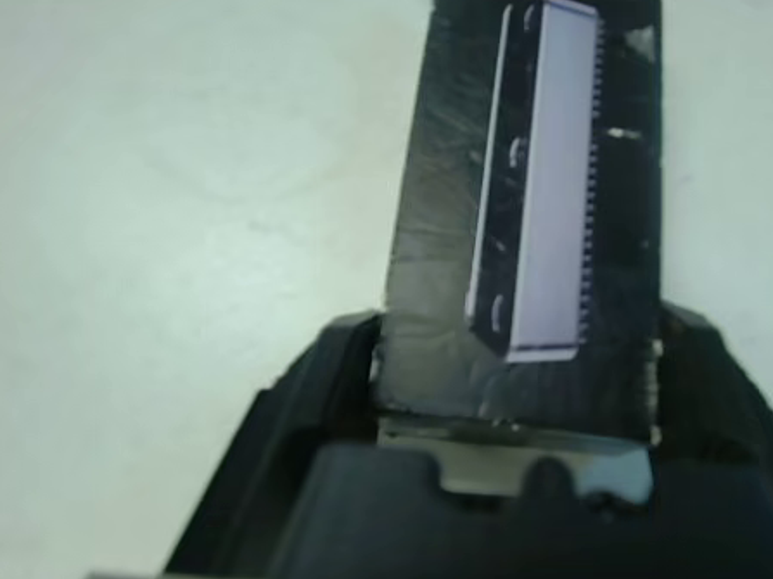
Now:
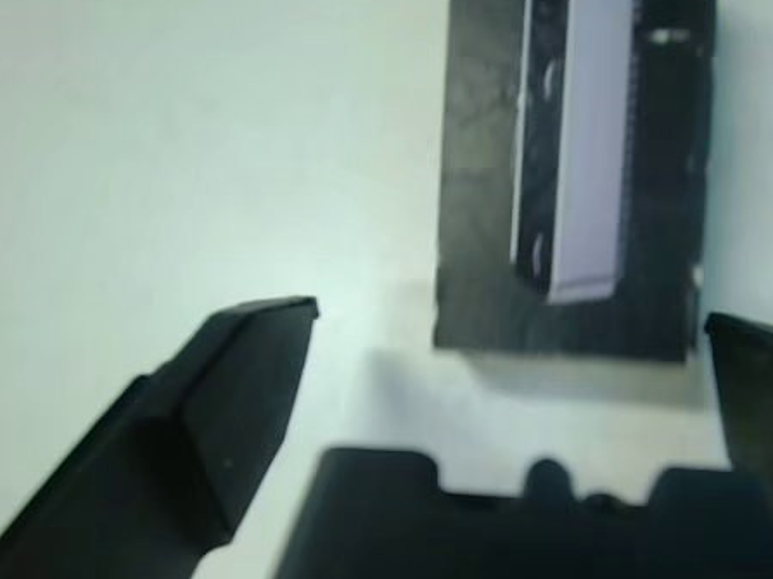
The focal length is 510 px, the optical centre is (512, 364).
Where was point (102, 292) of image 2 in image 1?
out of view
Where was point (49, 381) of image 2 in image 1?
out of view
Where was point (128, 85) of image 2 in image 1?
out of view
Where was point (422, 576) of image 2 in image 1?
on the gripper
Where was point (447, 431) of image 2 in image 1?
out of view
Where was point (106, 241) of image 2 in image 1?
out of view
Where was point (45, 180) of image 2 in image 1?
out of view
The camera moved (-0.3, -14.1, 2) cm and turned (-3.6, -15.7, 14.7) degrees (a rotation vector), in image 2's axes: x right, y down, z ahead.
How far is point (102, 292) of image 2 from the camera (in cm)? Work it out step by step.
Same point in image 1: out of view, so can't triangulate
Depth by eye ~ 16.1 cm
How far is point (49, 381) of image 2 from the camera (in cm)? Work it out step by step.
Same point in image 1: out of view, so can't triangulate
Depth by eye ~ 15.6 cm
